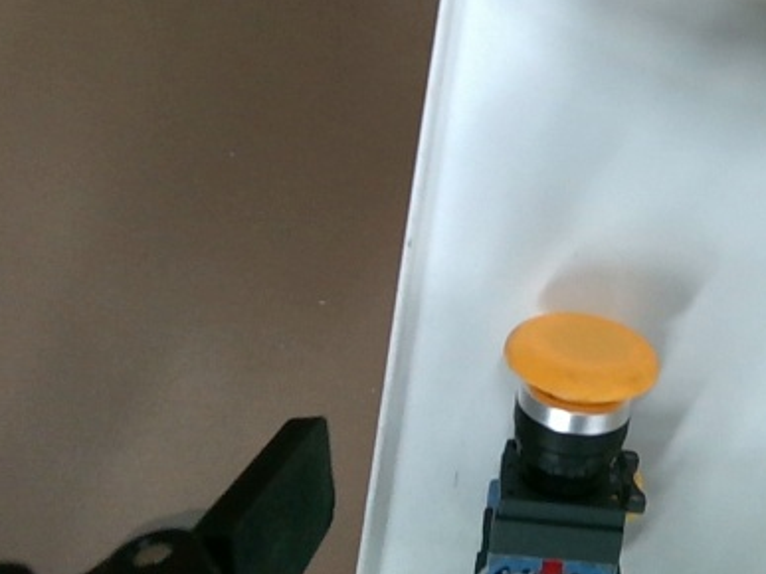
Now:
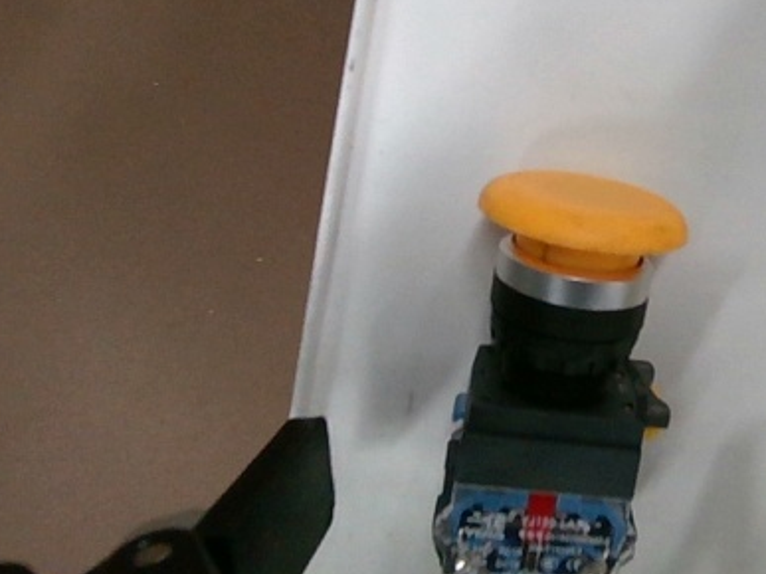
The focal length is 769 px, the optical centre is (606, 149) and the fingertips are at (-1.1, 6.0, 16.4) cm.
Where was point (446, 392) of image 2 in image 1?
[482, 473]
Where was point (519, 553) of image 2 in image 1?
out of view
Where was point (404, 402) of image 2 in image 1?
[451, 479]
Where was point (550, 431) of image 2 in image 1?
[557, 517]
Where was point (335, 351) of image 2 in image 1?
[399, 443]
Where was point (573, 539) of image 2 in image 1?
out of view
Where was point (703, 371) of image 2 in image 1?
[677, 457]
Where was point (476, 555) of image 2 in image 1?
out of view
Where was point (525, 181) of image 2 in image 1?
[537, 335]
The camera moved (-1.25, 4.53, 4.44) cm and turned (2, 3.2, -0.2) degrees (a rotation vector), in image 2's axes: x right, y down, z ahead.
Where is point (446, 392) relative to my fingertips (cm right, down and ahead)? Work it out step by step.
Match in image 1: (482, 473)
Lens distortion: small
Corrected for the turn = (482, 473) rotated by (-2, -3.2, 0.2) degrees = (434, 508)
Disparity in y = 508 - 392 = 116 px
Pixels from centre = 508 - 149 = 359 px
Depth = (focal length × move down - pixels from centre × move ahead) / disparity = (769 × 4.53 - 359 × 4.44) / 116 = (3483.57 - 1593.96) / 116 = 1889.61 / 116 = 16.3 cm
Right of the camera = (x - centre x) × depth / focal length = (446 - 606) × 16.3 / 769 = -3.4 cm
Down from the camera = (y - centre y) × depth / focal length = (392 - 149) × 16.3 / 769 = 5.2 cm
Offset = (right, down, depth) - fingertips = (-3.4, 5.2, 16.3) - (-1.1, 6.0, 16.4) = (-2.3, -0.8, -0.1) cm
Would the fingertips close on that exact spot? maybe
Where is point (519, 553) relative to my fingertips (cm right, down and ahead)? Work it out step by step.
Match in image 1: out of view, so can't triangulate
Estimated depth ≈ 14.5 cm
Right of the camera = (x - centre x) × depth / focal length = (519 - 606) × 14.5 / 769 = -1.6 cm
Down from the camera = (y - centre y) × depth / focal length = (553 - 149) × 14.5 / 769 = 7.6 cm
Offset = (right, down, depth) - fingertips = (-1.6, 7.6, 14.5) - (-1.1, 6.0, 16.4) = (-0.5, 1.6, -1.9) cm
Would the fingertips close on that exact spot? maybe
